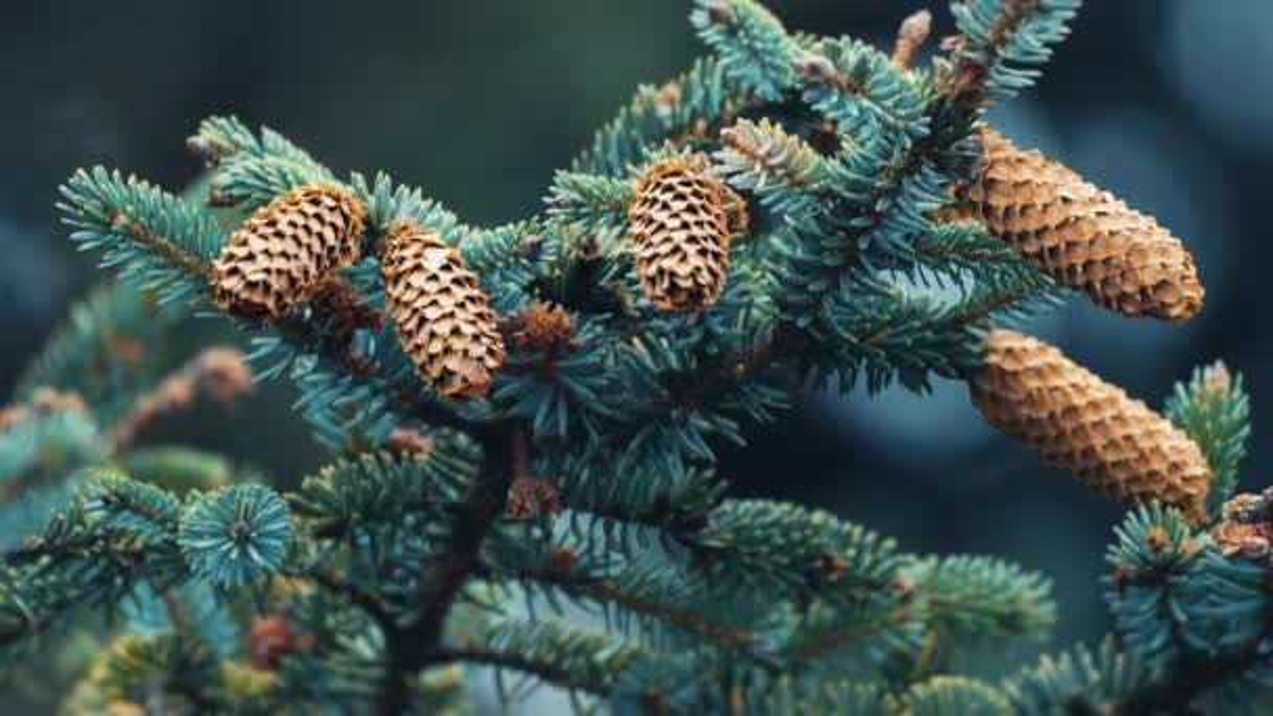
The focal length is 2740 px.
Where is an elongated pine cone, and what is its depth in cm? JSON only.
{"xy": [1079, 233], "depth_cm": 84.3}
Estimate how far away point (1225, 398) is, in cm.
97.9
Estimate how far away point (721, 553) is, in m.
0.952
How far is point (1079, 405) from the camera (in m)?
0.934
